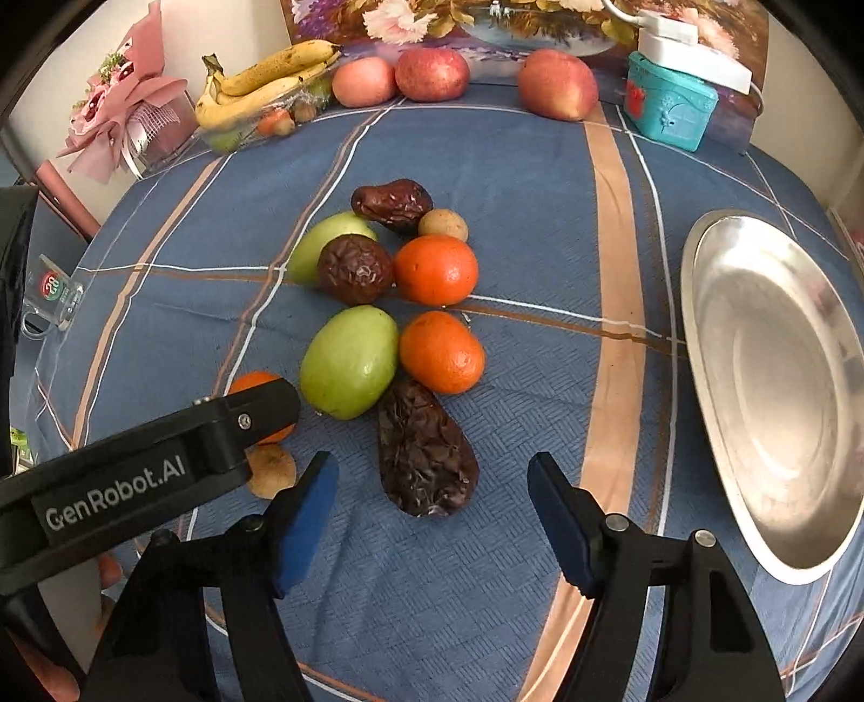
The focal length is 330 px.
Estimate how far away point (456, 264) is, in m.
0.14
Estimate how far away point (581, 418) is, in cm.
13.5
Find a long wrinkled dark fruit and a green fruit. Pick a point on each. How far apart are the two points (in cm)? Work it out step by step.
Long wrinkled dark fruit: at (430, 471), depth ≈ 11.1 cm
Green fruit: at (349, 364), depth ≈ 12.7 cm
Difference across the image ≈ 4.9 cm
Depth difference = 12.7 − 11.1 = 1.6 cm
Distance = √(difference across the image² + depth difference²) = √(4.9² + 1.6²) = 5.2 cm
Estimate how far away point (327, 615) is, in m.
0.12
